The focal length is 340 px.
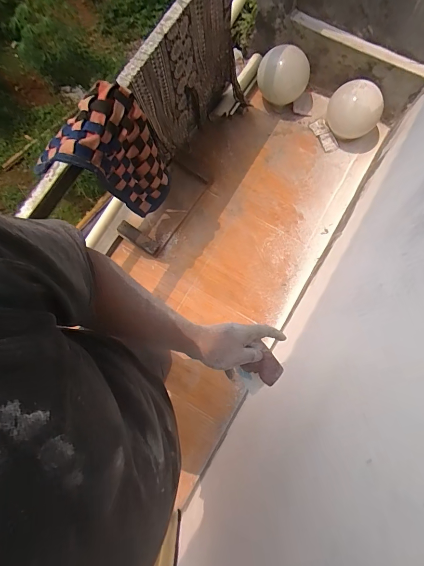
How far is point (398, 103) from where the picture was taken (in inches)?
56.79

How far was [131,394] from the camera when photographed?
380 mm

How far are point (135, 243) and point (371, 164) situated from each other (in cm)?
106.5

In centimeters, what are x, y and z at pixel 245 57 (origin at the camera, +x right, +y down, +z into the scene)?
(15.9, -105.5, 160.0)

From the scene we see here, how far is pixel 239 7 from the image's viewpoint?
1392mm

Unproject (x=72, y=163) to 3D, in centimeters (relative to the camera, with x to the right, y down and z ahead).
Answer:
(-33.4, -28.7, 81.8)

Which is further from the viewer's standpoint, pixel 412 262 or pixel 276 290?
pixel 276 290

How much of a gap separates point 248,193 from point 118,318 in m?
1.164

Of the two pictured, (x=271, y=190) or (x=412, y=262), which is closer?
(x=412, y=262)

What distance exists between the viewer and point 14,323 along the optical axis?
199mm

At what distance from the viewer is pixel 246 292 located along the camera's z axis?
54.93 inches

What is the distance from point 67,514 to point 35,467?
40 millimetres

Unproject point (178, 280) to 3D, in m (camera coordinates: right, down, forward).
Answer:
(-0.138, -0.011, 1.386)

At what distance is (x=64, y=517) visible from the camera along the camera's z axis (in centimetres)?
20.2

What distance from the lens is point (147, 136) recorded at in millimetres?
973

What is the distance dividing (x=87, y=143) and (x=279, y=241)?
2.841 feet

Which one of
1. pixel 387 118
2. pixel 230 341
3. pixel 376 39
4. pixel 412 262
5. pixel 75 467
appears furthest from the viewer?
pixel 387 118

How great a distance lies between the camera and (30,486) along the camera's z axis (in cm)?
18.4

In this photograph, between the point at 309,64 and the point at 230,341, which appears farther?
the point at 309,64

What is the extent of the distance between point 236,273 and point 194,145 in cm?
60.3

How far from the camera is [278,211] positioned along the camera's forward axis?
4.792 ft

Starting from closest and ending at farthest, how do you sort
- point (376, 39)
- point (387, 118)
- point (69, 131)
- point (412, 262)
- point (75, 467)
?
point (75, 467) < point (412, 262) < point (69, 131) < point (376, 39) < point (387, 118)

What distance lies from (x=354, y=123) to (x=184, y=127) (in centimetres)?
73.7
